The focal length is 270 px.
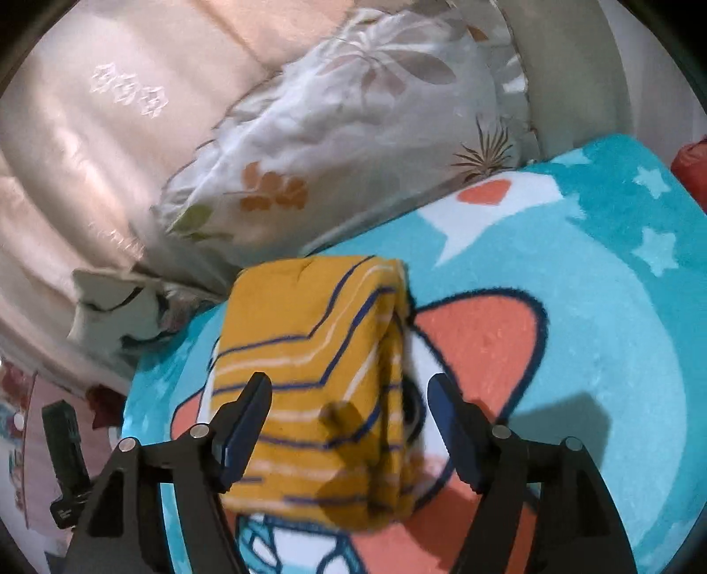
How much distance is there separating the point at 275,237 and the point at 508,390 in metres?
0.298

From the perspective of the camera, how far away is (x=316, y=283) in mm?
236

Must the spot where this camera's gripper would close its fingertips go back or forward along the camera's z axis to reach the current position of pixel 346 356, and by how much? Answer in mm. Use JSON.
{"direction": "forward", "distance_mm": 46}

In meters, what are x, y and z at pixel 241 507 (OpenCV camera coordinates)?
(-0.081, 0.154, 0.152)

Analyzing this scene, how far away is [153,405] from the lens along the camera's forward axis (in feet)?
1.437

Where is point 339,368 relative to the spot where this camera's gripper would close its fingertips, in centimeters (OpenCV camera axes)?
(-0.7, 0.5, 4.5)

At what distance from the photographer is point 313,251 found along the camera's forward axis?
35.2 cm

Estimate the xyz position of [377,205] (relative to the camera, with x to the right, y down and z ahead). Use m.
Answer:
(0.032, -0.109, 0.288)

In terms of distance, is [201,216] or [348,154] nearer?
[348,154]

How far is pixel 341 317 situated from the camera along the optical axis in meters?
0.195

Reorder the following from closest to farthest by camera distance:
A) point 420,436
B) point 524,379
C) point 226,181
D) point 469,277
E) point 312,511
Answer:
point 312,511 < point 524,379 < point 420,436 < point 469,277 < point 226,181

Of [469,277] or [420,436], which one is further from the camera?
[469,277]

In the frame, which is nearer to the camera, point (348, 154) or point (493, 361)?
point (493, 361)

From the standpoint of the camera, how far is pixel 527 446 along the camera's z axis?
6.2 centimetres

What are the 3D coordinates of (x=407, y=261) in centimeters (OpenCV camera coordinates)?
(5.8, -4.2, 26.5)

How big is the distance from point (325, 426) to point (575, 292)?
0.203 meters

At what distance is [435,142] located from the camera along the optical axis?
0.220m

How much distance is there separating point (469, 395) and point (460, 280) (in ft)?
0.321

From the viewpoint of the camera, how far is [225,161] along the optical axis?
24.2 centimetres

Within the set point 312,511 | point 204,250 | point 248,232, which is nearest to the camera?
point 312,511

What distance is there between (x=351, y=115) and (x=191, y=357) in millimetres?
446

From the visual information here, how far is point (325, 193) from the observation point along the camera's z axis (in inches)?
10.58

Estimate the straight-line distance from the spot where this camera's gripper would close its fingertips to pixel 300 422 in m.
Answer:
0.068

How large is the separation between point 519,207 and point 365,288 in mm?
171

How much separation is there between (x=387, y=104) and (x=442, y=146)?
7.0 cm

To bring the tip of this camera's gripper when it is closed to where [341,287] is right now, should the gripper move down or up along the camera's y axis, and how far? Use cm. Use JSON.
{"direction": "up", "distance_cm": 4.9}

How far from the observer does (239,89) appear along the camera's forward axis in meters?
0.207
